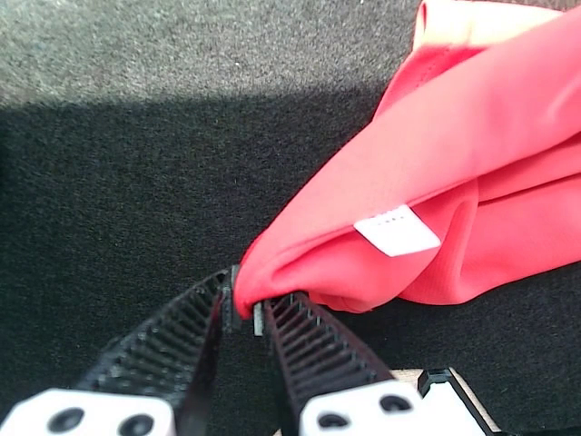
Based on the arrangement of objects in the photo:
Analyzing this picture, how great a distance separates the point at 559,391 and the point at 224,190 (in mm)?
216

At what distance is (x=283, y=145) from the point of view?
181mm

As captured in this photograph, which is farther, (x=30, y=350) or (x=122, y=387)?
(x=30, y=350)

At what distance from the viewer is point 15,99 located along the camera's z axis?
7.07 inches

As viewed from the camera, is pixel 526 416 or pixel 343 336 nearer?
pixel 343 336

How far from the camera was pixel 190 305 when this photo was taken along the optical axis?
0.11m

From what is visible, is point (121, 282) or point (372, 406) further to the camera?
point (121, 282)

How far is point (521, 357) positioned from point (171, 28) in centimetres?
23.7

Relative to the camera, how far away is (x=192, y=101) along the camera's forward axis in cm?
17.7

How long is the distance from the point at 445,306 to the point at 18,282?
0.22 meters

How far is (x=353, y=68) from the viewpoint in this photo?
0.557 ft

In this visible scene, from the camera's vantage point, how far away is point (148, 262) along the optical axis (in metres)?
0.20

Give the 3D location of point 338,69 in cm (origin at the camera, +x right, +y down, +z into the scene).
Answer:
(2.4, -5.9, 17.0)

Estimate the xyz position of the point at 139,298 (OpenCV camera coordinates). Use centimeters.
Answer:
(-7.2, 4.4, 21.0)

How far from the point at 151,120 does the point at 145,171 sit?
0.077 ft

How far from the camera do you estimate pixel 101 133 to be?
0.602ft

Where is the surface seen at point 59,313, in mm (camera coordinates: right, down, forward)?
(-115, 53, 215)

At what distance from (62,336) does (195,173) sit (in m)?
0.12

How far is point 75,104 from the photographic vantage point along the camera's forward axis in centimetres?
18.0

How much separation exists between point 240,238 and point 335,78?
3.30 inches

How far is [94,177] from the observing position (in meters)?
0.19
